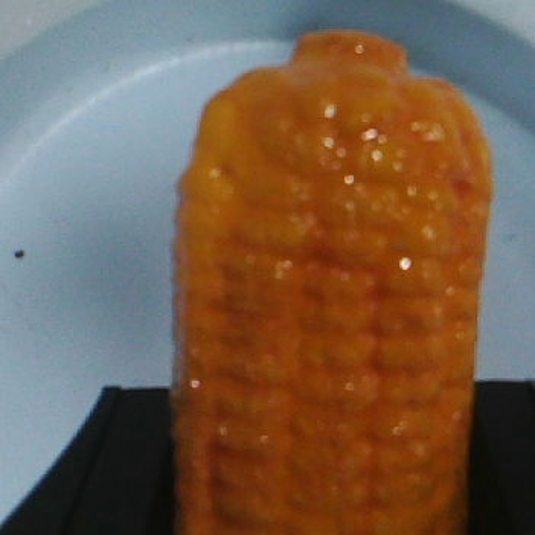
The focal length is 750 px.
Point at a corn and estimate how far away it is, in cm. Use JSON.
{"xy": [336, 188], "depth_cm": 8.5}
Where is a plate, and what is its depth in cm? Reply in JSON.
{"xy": [9, 287], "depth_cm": 16.9}
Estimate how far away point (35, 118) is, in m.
0.166
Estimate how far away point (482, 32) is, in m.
0.154
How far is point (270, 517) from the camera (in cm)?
8.8
